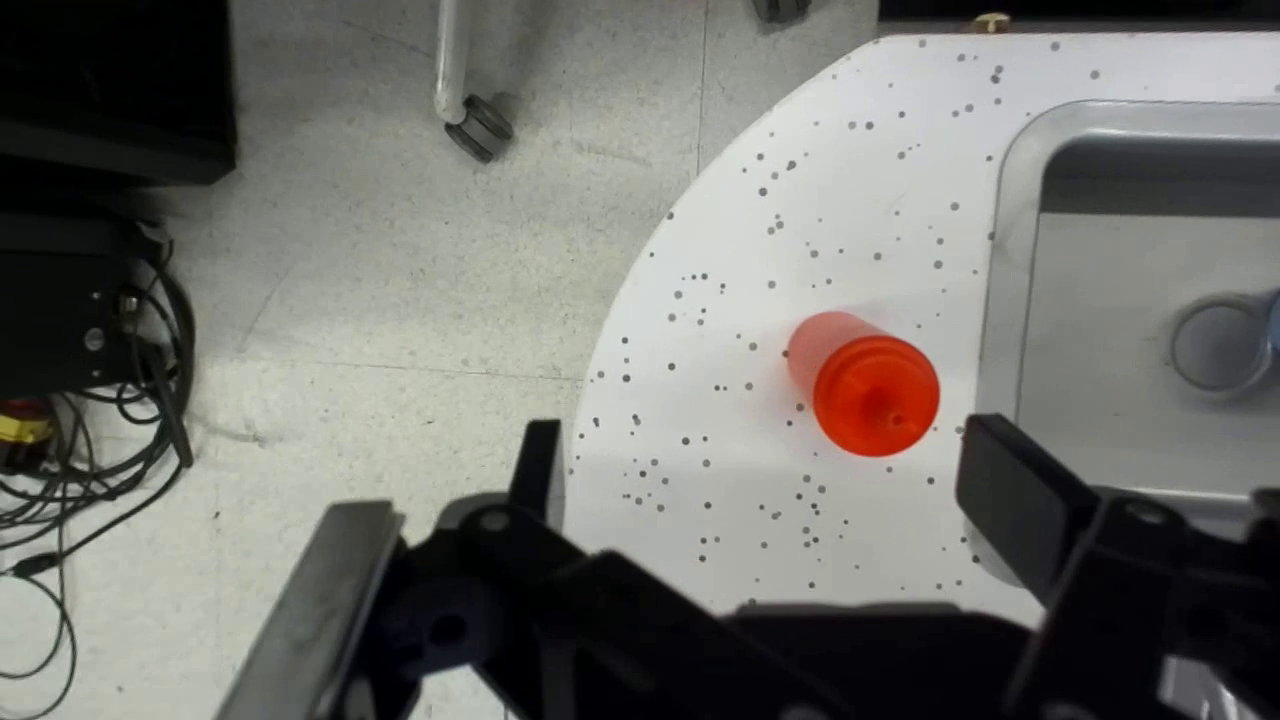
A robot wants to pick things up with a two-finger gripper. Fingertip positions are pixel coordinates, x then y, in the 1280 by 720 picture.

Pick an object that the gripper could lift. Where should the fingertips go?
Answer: [[799, 448], [929, 318]]

